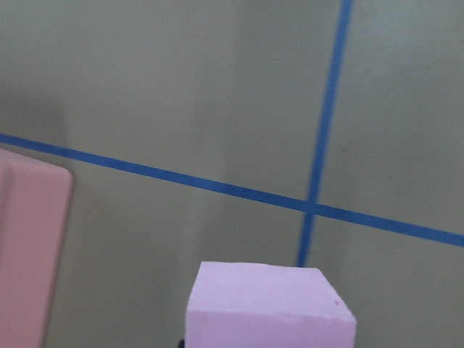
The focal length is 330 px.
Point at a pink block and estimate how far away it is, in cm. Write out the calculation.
Position in the image: (243, 304)
Edge pixels: (188, 304), (345, 304)
Apparent size = 345 - 188 = 157 px
True size: about 5.4 cm
Distance = focal length * true size / apparent size = 330 * 5.4 / 157 = 11.4 cm
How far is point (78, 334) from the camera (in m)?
0.365
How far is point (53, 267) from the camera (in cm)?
35.0
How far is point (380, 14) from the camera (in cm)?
30.4
